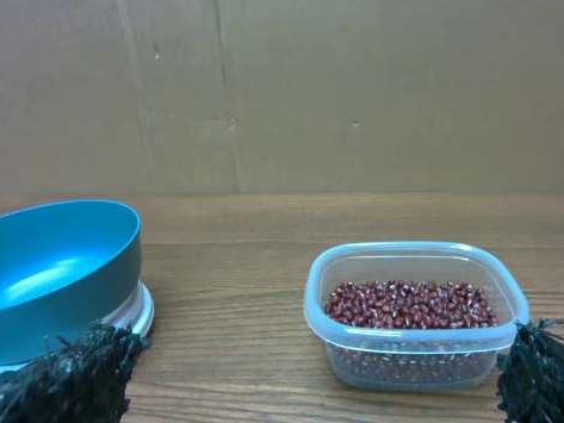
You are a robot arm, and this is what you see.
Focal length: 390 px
Q1. What's the sideways correction so the jaws line up with the bright blue bowl at (x=44, y=263)? (in centimeters)
A1. 27.5cm left

Q2. Would the bright blue bowl at (x=44, y=263) remain out ahead of the end effector after it moves 60cm forward? Write 1 for yes and 0 for no.
A2. 0

